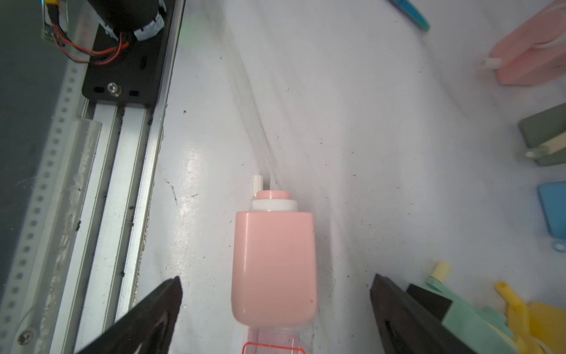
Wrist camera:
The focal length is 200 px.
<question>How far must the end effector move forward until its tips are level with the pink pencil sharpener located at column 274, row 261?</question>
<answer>25 mm.</answer>
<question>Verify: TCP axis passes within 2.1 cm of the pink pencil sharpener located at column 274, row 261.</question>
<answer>Yes.</answer>
